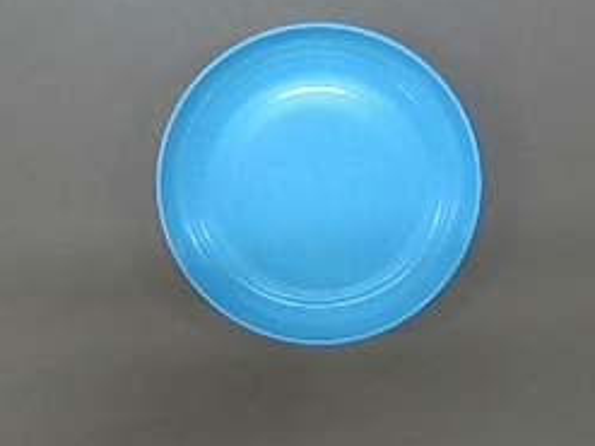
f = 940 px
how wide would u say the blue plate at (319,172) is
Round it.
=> Roughly 20 centimeters
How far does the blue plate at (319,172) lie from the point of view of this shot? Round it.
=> Roughly 58 centimeters
